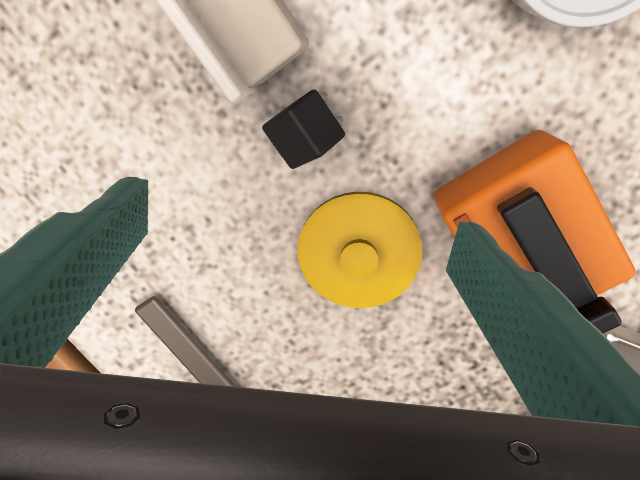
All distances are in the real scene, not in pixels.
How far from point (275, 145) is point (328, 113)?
1.70 inches

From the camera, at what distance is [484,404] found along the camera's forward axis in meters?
0.422

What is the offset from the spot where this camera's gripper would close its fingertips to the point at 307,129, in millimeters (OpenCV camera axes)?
(-1, -62, 93)

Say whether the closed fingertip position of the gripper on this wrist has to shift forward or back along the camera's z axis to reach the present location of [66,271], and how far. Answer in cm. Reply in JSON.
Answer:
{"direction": "back", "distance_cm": 7.9}

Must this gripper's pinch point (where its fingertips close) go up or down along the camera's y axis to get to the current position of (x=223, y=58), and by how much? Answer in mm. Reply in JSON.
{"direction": "up", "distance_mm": 97}

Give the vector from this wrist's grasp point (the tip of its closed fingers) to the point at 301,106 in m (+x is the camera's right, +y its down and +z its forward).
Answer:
(-0.005, -0.076, 0.092)

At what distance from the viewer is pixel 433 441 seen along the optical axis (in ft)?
0.239

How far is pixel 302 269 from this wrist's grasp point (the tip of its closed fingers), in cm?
17.5

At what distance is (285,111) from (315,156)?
0.107ft

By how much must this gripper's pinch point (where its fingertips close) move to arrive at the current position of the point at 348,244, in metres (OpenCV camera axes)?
(0.027, 0.009, 0.151)

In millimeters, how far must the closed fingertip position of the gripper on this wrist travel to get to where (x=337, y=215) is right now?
152

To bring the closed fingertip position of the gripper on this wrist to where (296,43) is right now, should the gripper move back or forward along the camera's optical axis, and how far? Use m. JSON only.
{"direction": "forward", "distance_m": 0.071}

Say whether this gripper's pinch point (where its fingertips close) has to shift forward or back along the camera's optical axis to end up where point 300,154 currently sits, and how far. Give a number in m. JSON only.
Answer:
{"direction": "forward", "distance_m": 0.108}

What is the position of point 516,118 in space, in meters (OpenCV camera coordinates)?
(0.132, -0.082, 0.332)

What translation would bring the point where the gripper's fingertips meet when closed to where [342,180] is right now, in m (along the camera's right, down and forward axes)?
(0.023, -0.038, 0.150)

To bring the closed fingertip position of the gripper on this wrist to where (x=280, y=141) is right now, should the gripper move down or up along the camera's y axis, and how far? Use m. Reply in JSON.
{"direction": "up", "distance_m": 0.059}

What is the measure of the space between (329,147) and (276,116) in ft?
0.127

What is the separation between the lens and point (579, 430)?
0.080m

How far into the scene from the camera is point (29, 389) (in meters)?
0.070

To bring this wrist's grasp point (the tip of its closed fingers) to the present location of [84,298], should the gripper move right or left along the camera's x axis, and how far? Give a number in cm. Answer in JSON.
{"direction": "left", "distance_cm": 6.3}
